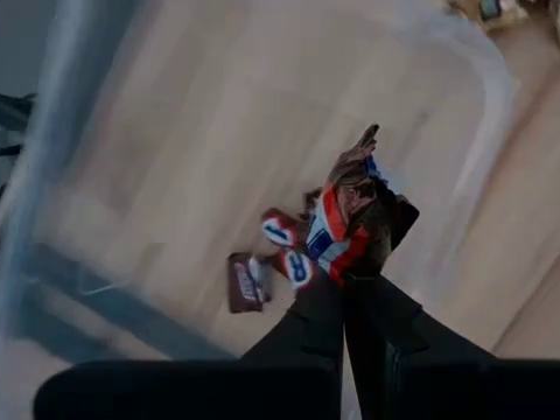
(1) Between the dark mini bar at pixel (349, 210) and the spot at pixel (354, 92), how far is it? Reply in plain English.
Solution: About 9.0 inches apart.
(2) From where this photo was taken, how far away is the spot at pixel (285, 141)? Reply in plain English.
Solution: The camera is 12.0 inches from the spot at pixel (285, 141).
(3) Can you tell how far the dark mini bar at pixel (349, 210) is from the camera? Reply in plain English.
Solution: 3.4 inches from the camera.
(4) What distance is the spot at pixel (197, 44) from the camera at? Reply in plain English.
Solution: 12.1 inches or so.
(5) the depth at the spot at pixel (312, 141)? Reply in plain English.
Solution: The camera is 11.8 inches from the spot at pixel (312, 141).
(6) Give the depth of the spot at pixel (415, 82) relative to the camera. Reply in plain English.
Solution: The camera is 11.1 inches from the spot at pixel (415, 82).
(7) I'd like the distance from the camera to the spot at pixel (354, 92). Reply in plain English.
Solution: It's roughly 11.5 inches from the lens.
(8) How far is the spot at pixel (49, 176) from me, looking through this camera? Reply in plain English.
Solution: Roughly 13.3 inches from the viewpoint.
